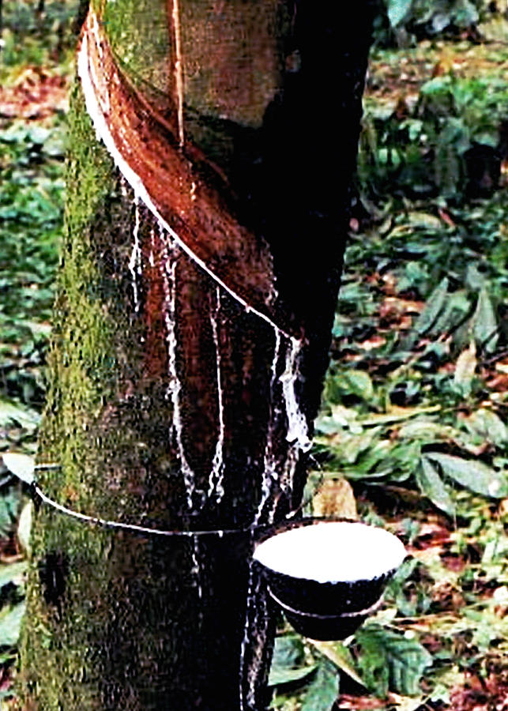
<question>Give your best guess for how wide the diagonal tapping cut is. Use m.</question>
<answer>0.06 m.</answer>
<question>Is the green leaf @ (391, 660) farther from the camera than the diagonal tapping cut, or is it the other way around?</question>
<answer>The green leaf.</answer>
